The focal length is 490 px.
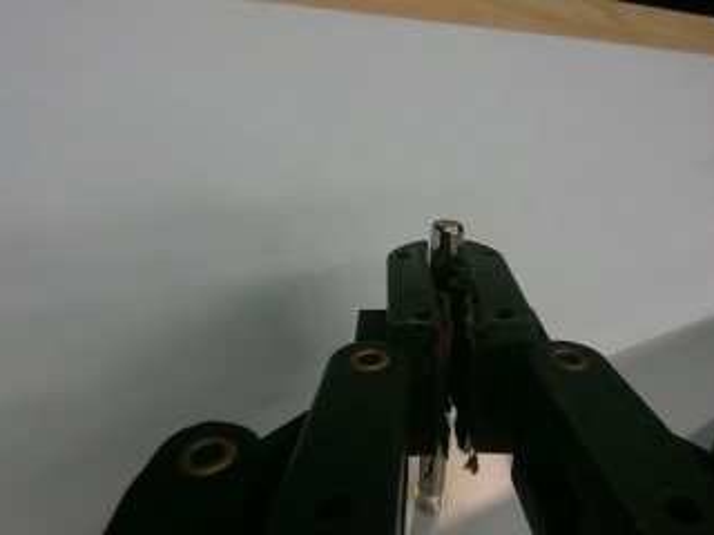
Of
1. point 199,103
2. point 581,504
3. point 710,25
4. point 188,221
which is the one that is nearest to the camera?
point 581,504

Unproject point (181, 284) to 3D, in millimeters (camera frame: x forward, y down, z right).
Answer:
(133, 4, -46)

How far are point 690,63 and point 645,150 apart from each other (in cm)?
14.9

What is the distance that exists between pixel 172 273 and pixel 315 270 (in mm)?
39

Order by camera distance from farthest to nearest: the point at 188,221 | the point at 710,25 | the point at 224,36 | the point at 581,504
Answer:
the point at 710,25 > the point at 224,36 > the point at 188,221 > the point at 581,504

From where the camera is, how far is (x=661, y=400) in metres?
0.16

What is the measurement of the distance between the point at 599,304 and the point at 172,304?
14.9 centimetres

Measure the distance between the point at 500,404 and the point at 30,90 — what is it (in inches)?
6.17

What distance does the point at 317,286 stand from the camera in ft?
0.48

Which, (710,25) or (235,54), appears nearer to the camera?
(235,54)

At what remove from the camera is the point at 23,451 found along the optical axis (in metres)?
0.10

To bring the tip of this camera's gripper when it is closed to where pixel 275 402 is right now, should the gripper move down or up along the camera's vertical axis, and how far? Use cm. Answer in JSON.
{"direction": "down", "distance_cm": 3.2}

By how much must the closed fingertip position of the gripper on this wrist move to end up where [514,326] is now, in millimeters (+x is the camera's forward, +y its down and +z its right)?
(-35, 7, 6)

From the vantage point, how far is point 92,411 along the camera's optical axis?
0.11 metres

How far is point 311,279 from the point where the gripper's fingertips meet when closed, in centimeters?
4.8

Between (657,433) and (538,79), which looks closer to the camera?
(657,433)

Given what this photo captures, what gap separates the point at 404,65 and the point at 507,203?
79mm

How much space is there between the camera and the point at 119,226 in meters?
0.14

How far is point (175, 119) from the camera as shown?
160 mm

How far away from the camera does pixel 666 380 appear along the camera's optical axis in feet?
0.56

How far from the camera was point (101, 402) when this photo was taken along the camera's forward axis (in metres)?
0.11

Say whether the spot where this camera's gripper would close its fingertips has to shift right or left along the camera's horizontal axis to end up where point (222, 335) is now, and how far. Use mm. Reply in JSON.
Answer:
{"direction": "left", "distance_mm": 54}

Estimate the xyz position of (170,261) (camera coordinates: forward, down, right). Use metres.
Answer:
(0.135, -0.001, -0.050)

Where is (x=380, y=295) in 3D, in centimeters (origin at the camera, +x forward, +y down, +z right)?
(15.0, 0.9, 0.8)

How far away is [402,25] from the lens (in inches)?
9.07

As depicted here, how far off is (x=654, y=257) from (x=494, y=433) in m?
0.17

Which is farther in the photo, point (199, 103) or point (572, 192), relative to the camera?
point (572, 192)
